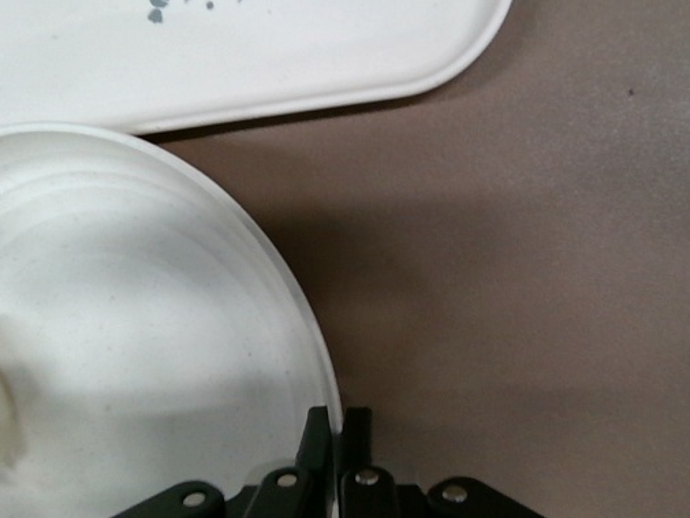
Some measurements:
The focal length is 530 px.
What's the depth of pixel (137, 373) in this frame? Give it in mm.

188 mm

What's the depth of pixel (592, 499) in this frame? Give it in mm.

157 mm

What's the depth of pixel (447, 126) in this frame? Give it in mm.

154 mm

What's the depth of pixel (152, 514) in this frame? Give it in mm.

108 mm

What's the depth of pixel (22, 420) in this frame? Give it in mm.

203 mm

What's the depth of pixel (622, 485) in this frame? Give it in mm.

154 mm

